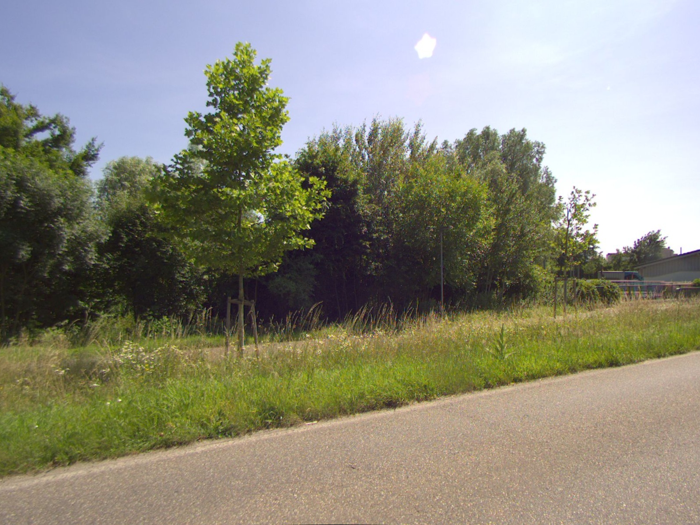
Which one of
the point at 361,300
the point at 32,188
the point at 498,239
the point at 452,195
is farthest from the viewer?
the point at 361,300

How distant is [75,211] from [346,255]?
44.1 feet

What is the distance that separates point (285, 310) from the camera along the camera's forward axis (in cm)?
2207

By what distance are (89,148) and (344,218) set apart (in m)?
13.5

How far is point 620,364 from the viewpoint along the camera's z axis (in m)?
7.12

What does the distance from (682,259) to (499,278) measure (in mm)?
26328

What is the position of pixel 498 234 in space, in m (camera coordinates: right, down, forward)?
(8.48, -1.55, 24.79)

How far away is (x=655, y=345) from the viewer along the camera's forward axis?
8332 mm

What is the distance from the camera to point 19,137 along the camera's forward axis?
61.6 feet

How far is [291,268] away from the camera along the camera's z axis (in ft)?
61.7

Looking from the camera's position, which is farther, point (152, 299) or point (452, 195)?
point (452, 195)

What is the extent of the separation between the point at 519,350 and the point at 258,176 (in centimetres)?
631

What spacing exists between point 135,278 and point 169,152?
33.2 ft

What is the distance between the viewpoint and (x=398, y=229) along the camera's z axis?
21661 millimetres

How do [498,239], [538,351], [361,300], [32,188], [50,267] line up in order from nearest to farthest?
[538,351], [32,188], [50,267], [498,239], [361,300]

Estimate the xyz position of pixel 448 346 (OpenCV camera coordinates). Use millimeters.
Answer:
(1904, 1554, 8341)

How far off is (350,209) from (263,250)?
30.0ft

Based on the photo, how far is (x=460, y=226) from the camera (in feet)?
66.3

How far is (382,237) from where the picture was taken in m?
24.9

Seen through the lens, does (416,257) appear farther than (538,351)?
Yes

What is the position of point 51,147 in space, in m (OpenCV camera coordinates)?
(-13.20, -4.89, 18.79)

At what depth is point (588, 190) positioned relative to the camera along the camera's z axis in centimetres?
1532

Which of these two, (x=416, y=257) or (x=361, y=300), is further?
(x=361, y=300)
